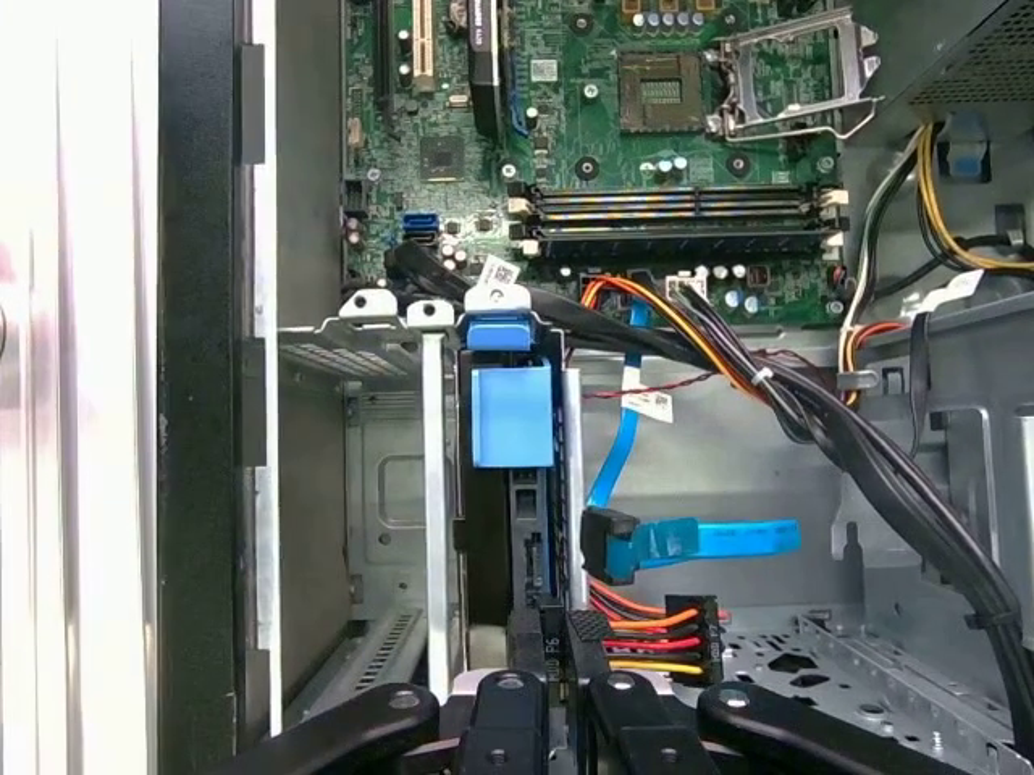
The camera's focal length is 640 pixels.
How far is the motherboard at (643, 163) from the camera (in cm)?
32.3
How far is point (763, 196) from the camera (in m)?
0.31
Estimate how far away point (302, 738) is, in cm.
9.5
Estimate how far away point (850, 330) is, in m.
0.30
